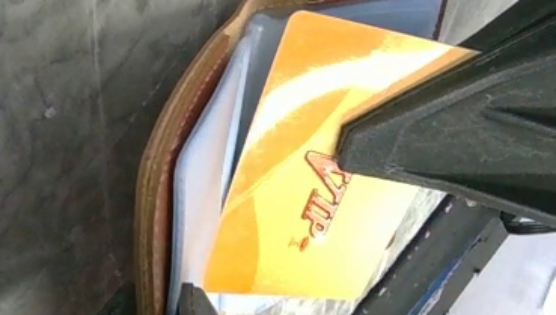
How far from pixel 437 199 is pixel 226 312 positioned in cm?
16.4

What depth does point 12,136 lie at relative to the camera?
124 mm

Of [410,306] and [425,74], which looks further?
[410,306]

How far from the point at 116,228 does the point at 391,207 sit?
8.3 cm

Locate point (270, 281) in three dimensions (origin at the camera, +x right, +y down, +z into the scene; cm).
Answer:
(-0.3, 3.6, 18.9)

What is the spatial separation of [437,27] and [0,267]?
167 mm

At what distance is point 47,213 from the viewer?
0.14 metres

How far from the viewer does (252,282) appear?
7.31 inches

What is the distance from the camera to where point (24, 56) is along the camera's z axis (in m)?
0.12

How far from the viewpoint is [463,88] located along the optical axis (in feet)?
0.53

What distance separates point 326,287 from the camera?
0.20m

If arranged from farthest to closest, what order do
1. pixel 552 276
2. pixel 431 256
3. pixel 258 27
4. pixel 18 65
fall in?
pixel 552 276 > pixel 431 256 > pixel 258 27 > pixel 18 65

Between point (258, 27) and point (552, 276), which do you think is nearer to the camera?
point (258, 27)

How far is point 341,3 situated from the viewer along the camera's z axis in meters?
0.19

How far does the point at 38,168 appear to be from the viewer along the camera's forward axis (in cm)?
13.1

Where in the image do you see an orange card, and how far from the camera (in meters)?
(306, 180), 0.177 meters

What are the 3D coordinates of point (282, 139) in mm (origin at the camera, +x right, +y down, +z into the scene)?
(0, -4, 166)
